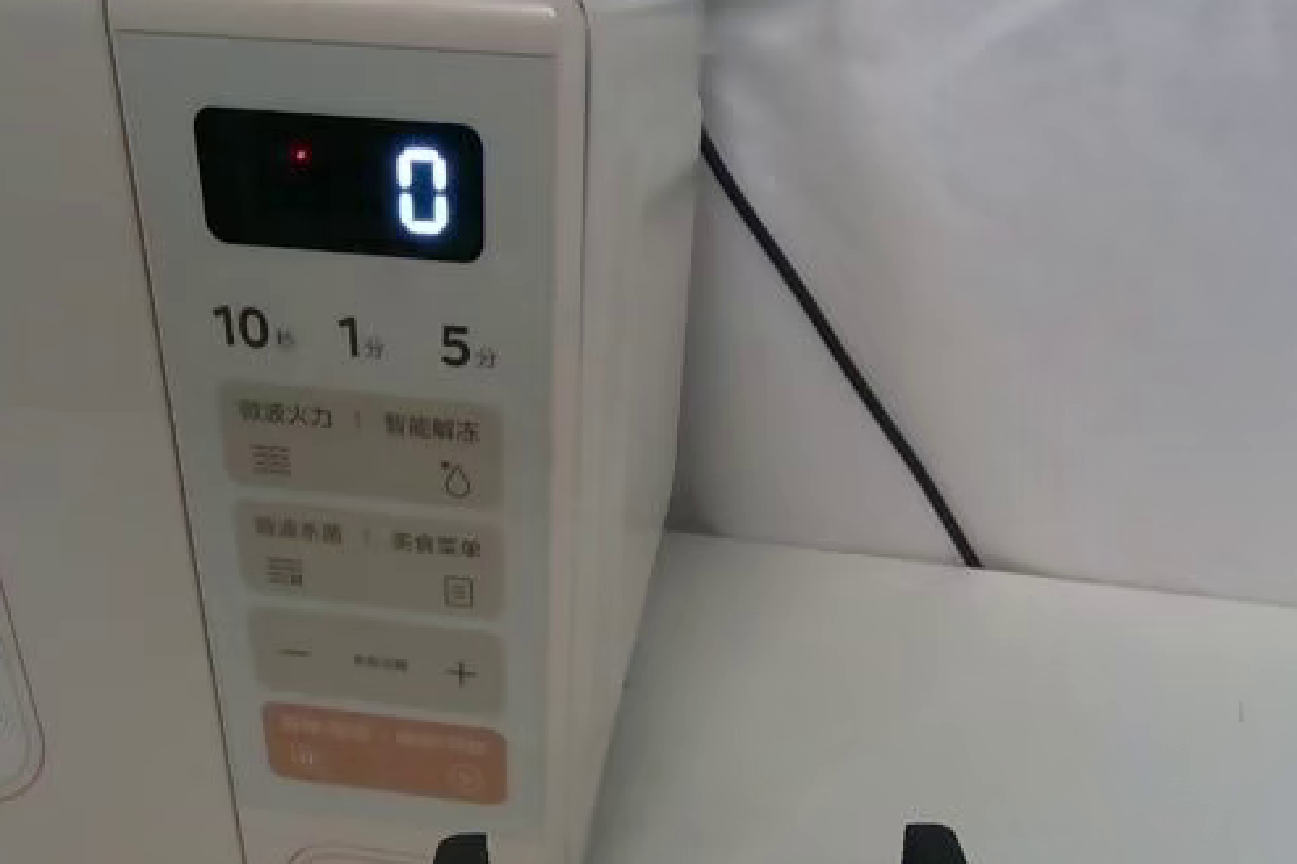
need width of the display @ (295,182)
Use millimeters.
23mm
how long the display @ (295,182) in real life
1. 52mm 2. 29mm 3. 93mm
1. 52mm
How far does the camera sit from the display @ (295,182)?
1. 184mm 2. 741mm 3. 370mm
1. 184mm
